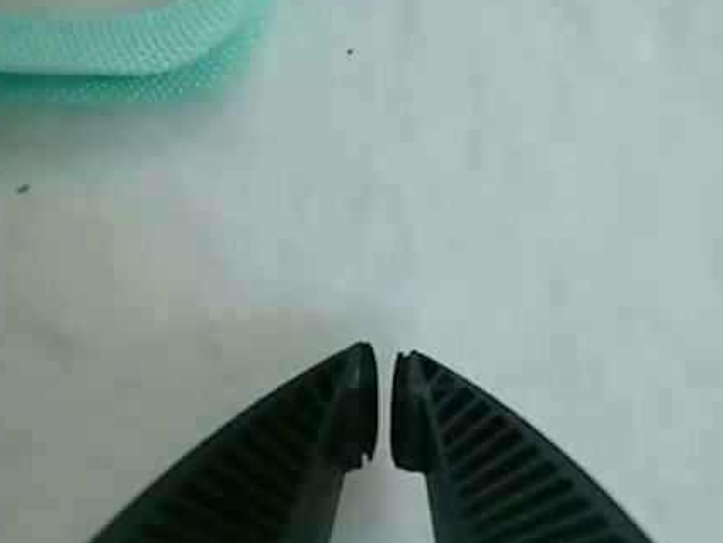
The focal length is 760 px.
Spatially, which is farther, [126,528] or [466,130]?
[466,130]

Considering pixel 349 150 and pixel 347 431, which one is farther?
pixel 349 150

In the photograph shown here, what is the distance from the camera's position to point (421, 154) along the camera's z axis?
0.162m

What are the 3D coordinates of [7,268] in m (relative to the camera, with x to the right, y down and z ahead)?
(-0.071, -0.001, 0.164)

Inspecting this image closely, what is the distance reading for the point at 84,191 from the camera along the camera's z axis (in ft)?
0.540

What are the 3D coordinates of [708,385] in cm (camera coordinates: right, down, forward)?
(7.2, 2.4, 15.4)

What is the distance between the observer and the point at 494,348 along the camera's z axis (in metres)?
0.157

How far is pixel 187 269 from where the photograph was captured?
162 millimetres

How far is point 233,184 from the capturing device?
163mm

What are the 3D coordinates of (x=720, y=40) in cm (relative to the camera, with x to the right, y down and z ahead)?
(7.7, -5.0, 16.0)

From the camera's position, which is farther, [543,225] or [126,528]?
[543,225]

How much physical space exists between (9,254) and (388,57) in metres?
0.088

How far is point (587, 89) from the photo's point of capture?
0.527 ft

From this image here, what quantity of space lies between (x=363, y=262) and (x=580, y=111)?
0.057 m

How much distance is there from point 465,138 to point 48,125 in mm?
86

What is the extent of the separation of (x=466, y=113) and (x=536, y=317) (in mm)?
46

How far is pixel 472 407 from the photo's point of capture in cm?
11.6

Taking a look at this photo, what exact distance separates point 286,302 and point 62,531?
0.205 ft

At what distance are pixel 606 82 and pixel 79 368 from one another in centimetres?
12.4

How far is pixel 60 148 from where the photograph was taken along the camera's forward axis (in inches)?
6.52

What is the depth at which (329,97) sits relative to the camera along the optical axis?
0.164 m
